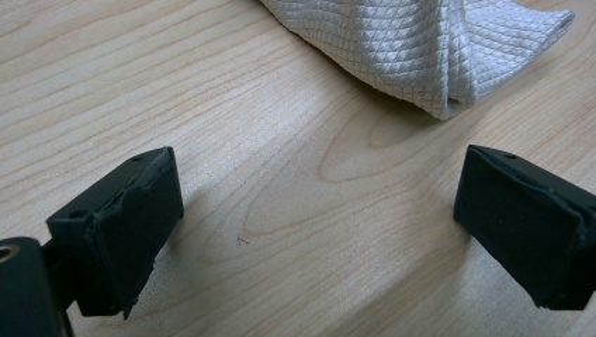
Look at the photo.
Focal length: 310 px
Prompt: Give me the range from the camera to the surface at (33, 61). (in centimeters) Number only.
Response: 11.9

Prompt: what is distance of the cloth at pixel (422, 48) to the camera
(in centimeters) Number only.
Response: 8.9

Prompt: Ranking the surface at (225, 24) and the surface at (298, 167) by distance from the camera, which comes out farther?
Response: surface at (225, 24)

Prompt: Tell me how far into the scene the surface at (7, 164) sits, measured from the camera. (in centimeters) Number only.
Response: 10.1

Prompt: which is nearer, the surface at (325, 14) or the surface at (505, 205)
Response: surface at (505, 205)

